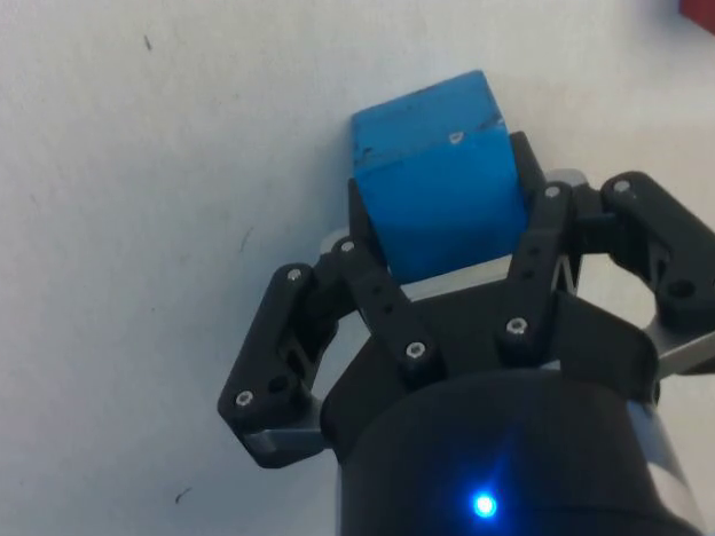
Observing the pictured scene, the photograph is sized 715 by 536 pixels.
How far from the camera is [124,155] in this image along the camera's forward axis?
0.27 meters

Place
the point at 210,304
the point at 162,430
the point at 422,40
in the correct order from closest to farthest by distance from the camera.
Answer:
the point at 422,40
the point at 210,304
the point at 162,430

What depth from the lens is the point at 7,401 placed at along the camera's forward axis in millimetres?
342

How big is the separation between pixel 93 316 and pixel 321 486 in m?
0.16

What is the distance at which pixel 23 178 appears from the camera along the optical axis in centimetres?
27.4

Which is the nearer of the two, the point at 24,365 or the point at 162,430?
the point at 24,365

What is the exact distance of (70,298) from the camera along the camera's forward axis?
30.8 centimetres

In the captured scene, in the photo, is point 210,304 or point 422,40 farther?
point 210,304

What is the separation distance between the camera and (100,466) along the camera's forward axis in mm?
373

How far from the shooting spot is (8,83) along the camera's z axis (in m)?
0.25

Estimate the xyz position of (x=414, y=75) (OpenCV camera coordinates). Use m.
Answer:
(0.021, -0.070, 0.255)

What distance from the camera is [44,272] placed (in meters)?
0.30

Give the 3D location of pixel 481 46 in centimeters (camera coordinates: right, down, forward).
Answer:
(4.4, -7.9, 25.0)

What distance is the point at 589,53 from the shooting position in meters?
0.25

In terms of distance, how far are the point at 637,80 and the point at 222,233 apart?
17.1 cm

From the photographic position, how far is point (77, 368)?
332 mm

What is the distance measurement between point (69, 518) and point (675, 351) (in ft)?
1.19

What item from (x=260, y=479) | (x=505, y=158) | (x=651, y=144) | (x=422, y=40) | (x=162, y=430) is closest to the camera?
(x=505, y=158)

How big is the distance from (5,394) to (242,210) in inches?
6.27

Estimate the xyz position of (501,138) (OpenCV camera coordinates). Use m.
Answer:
(0.041, -0.037, 0.199)

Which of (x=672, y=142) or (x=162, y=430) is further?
(x=162, y=430)

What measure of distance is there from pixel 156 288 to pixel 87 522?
0.584 ft

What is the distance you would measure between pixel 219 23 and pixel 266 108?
33 mm
